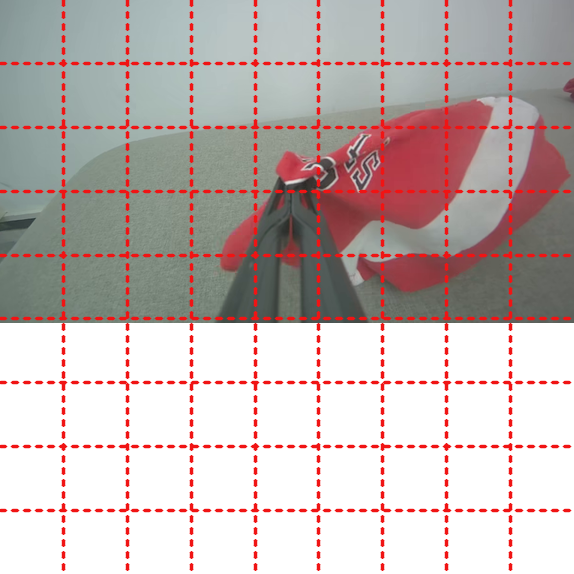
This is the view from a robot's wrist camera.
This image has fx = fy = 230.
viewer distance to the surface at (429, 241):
14 cm.
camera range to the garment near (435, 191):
13 cm.
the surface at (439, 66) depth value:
53 cm.
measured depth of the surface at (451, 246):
14 cm.
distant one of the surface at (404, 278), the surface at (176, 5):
The surface at (176, 5).
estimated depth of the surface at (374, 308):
16 cm.
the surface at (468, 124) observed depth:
15 cm.
